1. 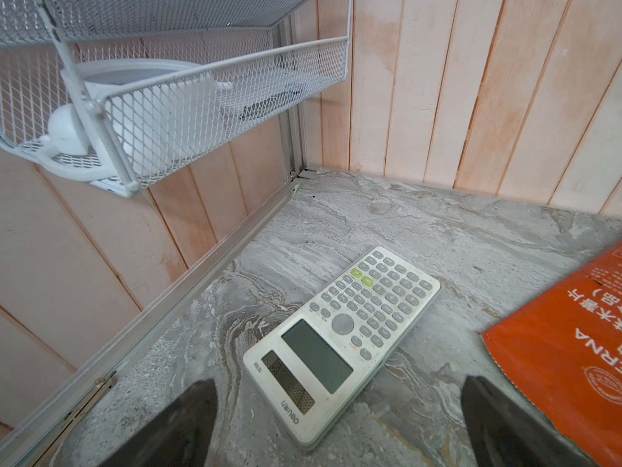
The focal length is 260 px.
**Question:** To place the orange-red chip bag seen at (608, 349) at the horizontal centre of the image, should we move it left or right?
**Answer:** left

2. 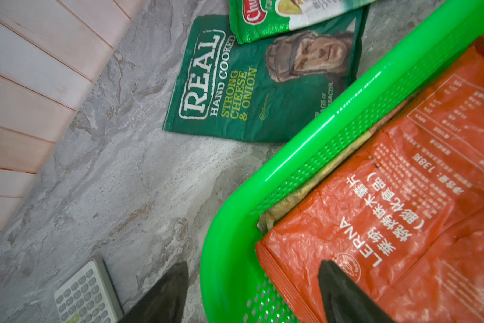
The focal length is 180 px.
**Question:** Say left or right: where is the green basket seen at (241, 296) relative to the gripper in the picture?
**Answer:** left

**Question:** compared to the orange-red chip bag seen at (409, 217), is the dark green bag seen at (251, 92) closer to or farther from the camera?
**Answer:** farther

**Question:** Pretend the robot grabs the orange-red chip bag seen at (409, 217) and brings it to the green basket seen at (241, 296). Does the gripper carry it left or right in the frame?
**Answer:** left

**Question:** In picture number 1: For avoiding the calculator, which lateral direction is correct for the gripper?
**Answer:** right

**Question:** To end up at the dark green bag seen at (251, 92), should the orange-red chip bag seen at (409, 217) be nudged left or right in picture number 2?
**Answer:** left

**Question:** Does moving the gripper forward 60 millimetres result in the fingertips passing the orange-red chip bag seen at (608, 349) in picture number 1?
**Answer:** no

